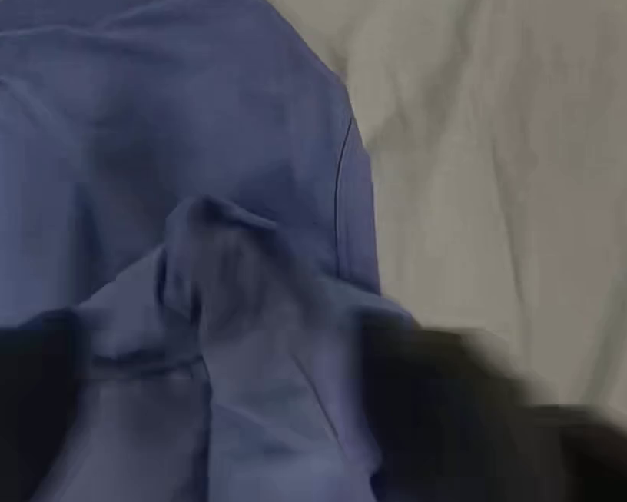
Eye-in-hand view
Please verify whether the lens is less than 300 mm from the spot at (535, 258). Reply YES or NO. YES
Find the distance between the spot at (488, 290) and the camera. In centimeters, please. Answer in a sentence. Along the camera's viewing axis, the spot at (488, 290) is 19.8 cm out.
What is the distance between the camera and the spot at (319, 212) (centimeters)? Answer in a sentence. The depth of the spot at (319, 212) is 20.1 cm.
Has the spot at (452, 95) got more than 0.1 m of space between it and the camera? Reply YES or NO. YES
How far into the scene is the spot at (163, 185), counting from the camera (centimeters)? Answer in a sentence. From where the picture was taken, the spot at (163, 185) is about 20.2 cm away.
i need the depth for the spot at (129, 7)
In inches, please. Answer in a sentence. From the lens, the spot at (129, 7) is about 8.8 in away.
